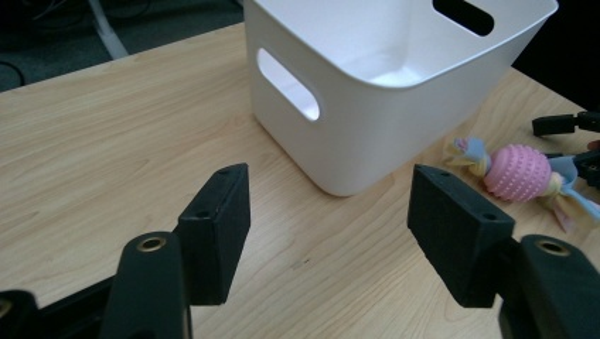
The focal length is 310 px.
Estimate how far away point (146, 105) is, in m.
0.353
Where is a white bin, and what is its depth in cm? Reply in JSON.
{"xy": [374, 74], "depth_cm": 42.5}
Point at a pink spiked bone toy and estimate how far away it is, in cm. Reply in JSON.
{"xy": [524, 175], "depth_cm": 28.9}
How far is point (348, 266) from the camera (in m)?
0.269
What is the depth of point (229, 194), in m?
0.082
